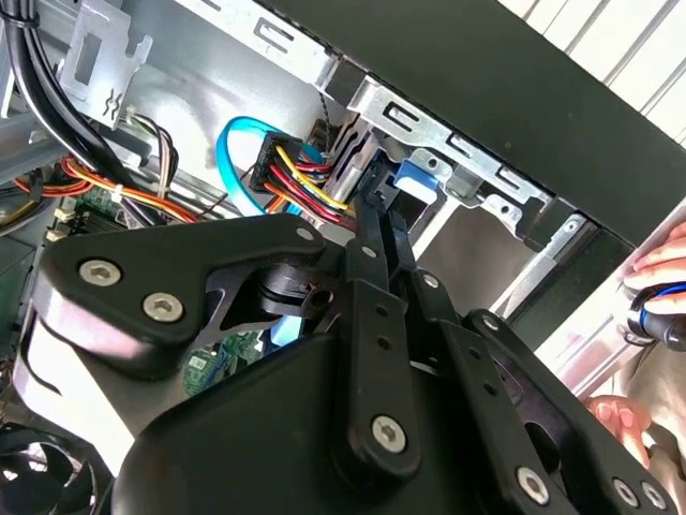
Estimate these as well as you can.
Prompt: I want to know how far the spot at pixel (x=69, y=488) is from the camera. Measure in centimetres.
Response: around 32.6 centimetres

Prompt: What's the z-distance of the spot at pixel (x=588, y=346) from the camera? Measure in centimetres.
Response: around 40.3 centimetres

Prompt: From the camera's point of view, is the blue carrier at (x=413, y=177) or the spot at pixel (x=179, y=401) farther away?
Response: the blue carrier at (x=413, y=177)

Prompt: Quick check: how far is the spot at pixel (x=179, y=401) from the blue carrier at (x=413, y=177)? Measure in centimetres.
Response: around 11.4 centimetres

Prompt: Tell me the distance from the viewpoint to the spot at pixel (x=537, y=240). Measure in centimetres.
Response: around 16.2 centimetres

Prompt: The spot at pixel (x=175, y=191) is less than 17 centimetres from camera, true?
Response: no

